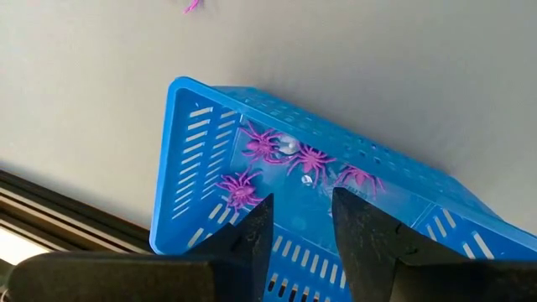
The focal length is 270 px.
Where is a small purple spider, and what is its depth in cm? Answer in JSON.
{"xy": [314, 158], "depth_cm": 16.7}
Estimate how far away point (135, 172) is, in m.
0.228
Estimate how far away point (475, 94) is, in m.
0.128
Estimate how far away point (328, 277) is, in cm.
18.3
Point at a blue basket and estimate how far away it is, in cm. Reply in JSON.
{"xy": [210, 114], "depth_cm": 14.3}
